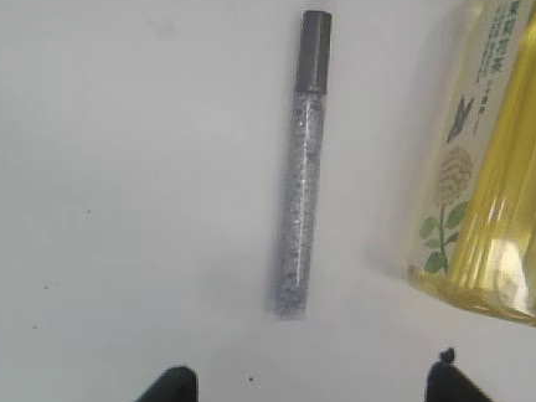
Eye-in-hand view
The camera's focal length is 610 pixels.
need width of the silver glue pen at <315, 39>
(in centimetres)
1.3 centimetres
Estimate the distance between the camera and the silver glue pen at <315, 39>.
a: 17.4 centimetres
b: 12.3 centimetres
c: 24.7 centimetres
c
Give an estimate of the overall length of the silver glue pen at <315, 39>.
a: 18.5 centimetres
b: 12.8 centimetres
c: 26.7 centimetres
b
